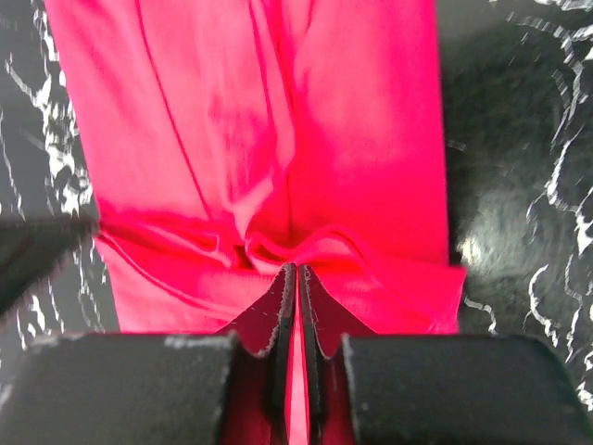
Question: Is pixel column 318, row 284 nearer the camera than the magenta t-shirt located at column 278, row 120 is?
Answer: yes

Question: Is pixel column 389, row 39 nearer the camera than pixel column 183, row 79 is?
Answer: yes

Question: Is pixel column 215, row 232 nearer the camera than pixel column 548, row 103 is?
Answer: no

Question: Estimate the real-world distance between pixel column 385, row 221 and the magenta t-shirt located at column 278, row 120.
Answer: 76 millimeters

